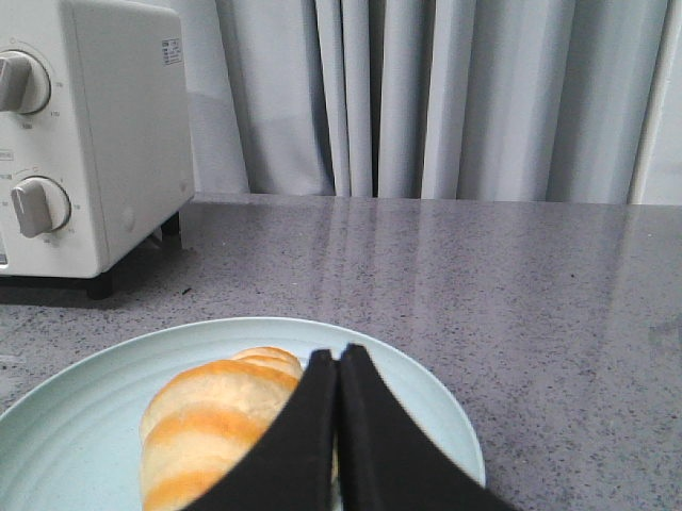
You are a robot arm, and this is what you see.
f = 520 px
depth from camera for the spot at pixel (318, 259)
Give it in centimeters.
47.0 centimeters
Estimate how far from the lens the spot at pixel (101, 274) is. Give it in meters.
0.376 meters
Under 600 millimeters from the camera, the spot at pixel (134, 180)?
yes
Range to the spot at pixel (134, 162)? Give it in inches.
15.6 inches
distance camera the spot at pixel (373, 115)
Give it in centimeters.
67.9 centimeters
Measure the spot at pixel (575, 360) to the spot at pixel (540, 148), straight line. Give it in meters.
0.412 meters
